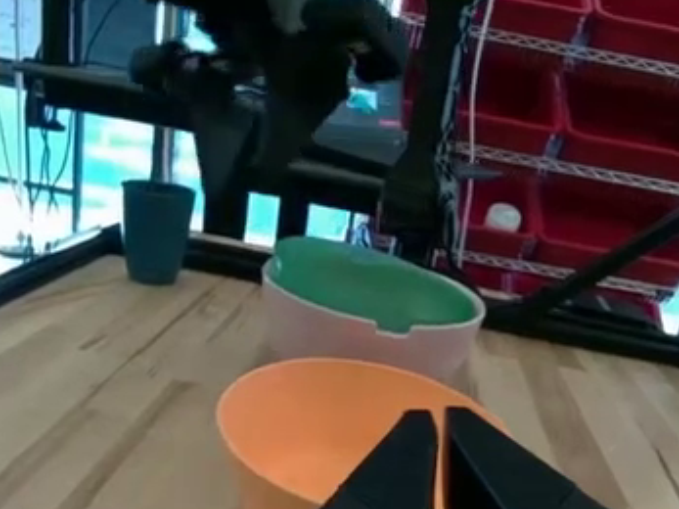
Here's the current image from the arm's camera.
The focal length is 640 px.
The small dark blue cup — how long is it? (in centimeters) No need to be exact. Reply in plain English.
The longest side of the small dark blue cup is approximately 11 cm.

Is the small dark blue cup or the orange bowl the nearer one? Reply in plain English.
Comparing how far the small dark blue cup and the orange bowl are from the camera, the nearer is the orange bowl.

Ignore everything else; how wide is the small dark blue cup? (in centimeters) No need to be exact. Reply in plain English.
A grasp on the small dark blue cup requires a jaw opening of about 7 cm.

